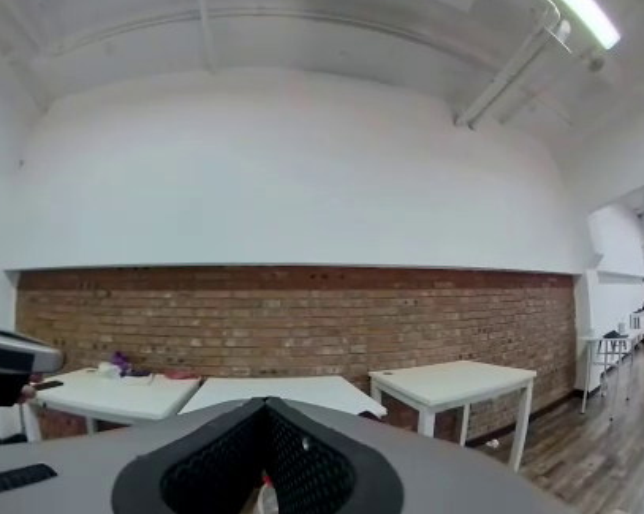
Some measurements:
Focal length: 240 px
pixel (79,374) or pixel (448,334) nearer to camera
Format: JSON

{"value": "pixel (79,374)"}

Can you tell how far pixel (51,181) is from the camera in metres? Format: JSON

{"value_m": 1.05}

Determine the distance from pixel (241,117) to pixel (285,374). Answer in metres. Format: JSON

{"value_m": 1.71}

Measured from the camera, is pixel (339,393) farther than pixel (209,321)? Format: JSON

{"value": false}

Between pixel (339,393) and pixel (79,374), how far is it in metres? Format: JSON

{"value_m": 1.46}

Pixel (51,181) from pixel (209,321), distance in metres? Format: JSON

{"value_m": 1.65}

Let me know the depth of pixel (241,117). Answer in metres. Format: JSON

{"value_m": 1.51}

Could you estimate how far pixel (285,374) is from the camera in metres? Format: JSON

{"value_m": 1.29}

